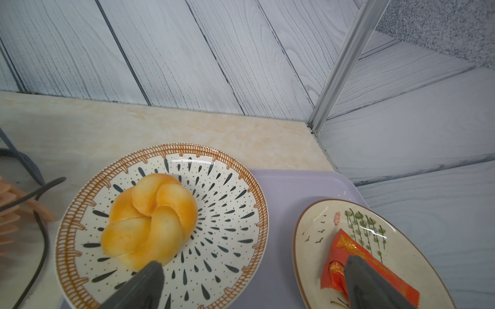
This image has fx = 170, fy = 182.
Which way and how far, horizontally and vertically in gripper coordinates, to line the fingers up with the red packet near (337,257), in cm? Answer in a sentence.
To center the red packet near (337,257) on the tool axis, the gripper moves 10.3 centimeters right and 8.6 centimeters down.
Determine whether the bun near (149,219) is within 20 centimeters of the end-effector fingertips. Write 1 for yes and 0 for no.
1
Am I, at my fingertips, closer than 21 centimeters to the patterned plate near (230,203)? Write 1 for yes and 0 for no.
1
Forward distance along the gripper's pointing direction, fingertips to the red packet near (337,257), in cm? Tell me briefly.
Roughly 7.0 centimeters.
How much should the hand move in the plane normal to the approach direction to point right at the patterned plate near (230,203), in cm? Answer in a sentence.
It's 2.1 centimeters left and 5.6 centimeters down in the gripper's frame.
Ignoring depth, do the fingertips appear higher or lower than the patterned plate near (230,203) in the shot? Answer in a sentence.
The fingertips are lower in the shot.
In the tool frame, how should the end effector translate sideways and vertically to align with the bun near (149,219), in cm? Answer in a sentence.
To line the gripper up with the bun near (149,219) in its own frame, it should move 9.6 centimeters left and 3.4 centimeters down.
